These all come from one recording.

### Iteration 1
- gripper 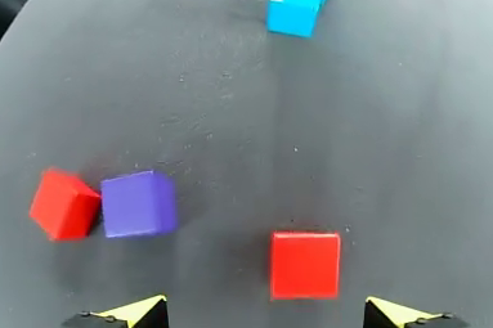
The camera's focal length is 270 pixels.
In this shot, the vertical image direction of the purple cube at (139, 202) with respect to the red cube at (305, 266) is up.
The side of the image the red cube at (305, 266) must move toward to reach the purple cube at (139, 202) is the left.

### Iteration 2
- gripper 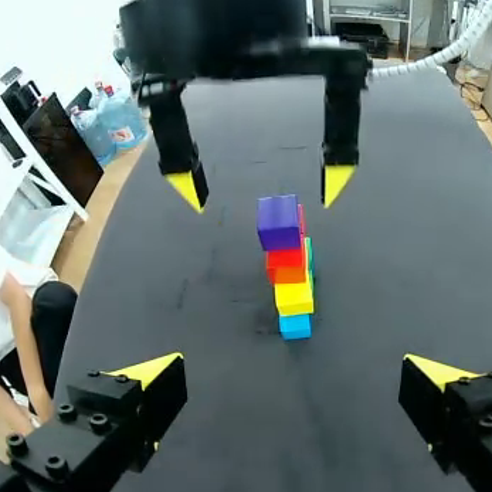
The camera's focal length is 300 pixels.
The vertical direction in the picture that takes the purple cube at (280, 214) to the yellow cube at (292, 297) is down.
